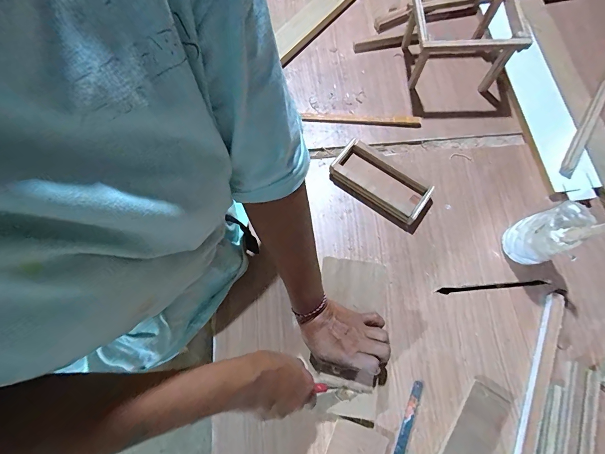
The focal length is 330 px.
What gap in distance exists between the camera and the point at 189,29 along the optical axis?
0.582 feet

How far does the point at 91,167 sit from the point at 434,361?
18.54 inches

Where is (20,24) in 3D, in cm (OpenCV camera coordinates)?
(-10.8, -7.8, 12.9)

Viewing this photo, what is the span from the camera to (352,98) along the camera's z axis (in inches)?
23.80

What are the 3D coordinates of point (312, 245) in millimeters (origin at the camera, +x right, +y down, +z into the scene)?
(12, 21, 387)

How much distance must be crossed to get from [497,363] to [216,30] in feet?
1.706

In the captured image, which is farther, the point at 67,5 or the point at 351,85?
the point at 351,85

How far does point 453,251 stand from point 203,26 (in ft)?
1.536

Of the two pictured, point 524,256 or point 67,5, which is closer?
point 67,5

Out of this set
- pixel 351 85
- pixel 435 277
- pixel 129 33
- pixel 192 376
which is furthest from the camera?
pixel 351 85

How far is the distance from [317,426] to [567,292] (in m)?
0.417

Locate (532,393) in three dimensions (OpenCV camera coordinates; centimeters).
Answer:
(31.7, 22.8, 44.5)

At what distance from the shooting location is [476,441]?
0.423 m

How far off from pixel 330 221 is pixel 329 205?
2.8cm

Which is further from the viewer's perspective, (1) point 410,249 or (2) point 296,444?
(1) point 410,249

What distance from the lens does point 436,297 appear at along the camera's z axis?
1.611 feet

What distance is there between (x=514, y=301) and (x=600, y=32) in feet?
1.839

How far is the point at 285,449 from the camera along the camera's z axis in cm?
44.4

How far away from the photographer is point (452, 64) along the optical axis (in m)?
0.639

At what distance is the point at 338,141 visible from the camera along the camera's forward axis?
58.1 cm

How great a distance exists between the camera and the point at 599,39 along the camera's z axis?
0.598m

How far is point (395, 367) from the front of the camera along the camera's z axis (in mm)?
466

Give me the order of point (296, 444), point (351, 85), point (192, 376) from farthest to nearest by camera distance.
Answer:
1. point (351, 85)
2. point (296, 444)
3. point (192, 376)
